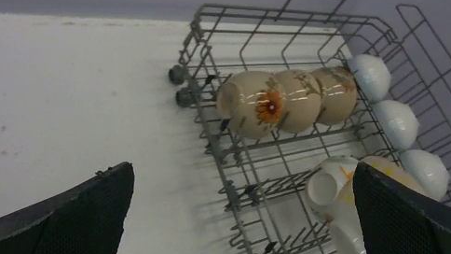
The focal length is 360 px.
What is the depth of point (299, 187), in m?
0.680
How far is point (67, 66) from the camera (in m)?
0.581
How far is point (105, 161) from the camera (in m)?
0.541
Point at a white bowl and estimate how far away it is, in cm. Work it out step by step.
Pixel: (398, 121)
Opposite edges: (387, 100), (411, 145)
Span in the image = sqrt((411 - 387)**2 + (145 - 100)**2) = 51 px
Real span ~ 10.2 cm
Depth = focal length * real span / span in the image = 360 * 10.2 / 51 = 72.0 cm
